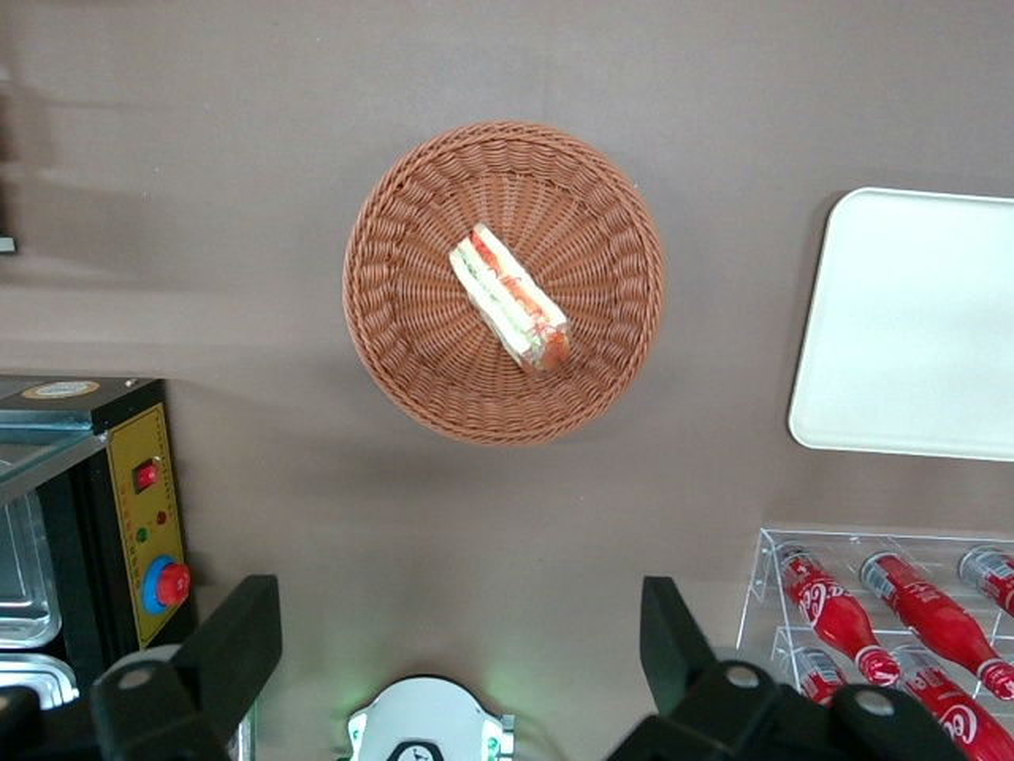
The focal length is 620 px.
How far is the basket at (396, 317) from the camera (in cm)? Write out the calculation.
Physical span: about 29.1 cm
Opposite edges: (503, 122), (503, 444)
Span in pixels = 444 - 122 = 322 px
Distance from the camera = focal length * physical span / span in pixels = 620 * 29.1 / 322 = 56.0 cm
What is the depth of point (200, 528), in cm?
68.7
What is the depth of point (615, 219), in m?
0.567
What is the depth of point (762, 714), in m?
0.095
